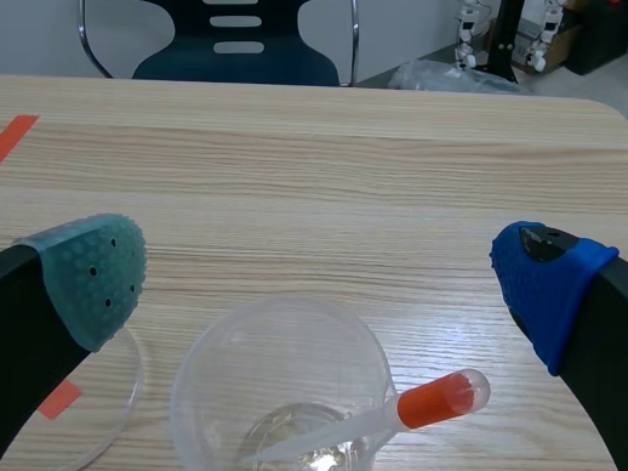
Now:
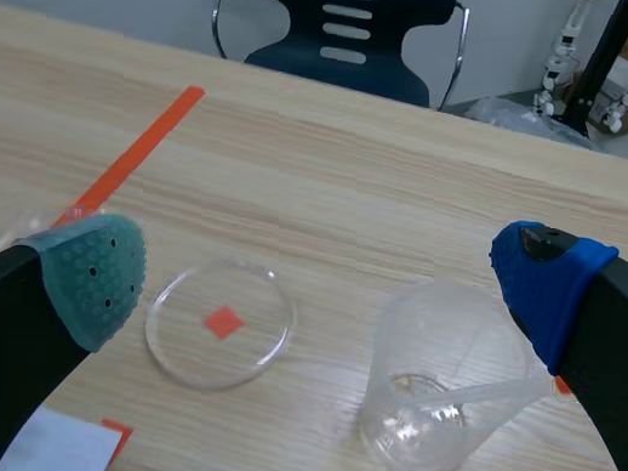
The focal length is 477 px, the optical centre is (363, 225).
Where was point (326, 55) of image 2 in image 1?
[221, 51]
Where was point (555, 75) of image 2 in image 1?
[470, 26]
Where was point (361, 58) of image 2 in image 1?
[259, 47]
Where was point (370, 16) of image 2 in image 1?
[255, 0]
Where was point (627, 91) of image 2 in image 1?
[544, 28]
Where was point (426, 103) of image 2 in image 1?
[333, 82]
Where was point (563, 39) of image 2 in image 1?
out of view
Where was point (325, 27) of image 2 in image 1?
[212, 21]
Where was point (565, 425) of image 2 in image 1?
[484, 423]
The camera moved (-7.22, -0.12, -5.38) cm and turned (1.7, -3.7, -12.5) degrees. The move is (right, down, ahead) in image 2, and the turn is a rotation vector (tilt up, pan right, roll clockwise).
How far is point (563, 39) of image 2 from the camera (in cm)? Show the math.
Same point in image 1: out of view, so can't triangulate
Depth by eye ~ 150.6 cm
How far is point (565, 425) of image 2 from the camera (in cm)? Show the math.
Same point in image 1: (484, 423)
Lens distortion: small
Without the rotation = (484, 423) rotated by (-1.7, 3.7, 12.5) degrees = (470, 469)
Shift in x = 470 - 565 = -95 px
Pixels from centre = 470 - 363 = 107 px
Depth = (focal length * move right - pixels from centre * move ahead) / shift = (477 * (-7.22) - 107 * (-5.38)) / (-95) = (-3443.94 - (-575.66)) / (-95) = -2868.28 / (-95) = 30.2 cm
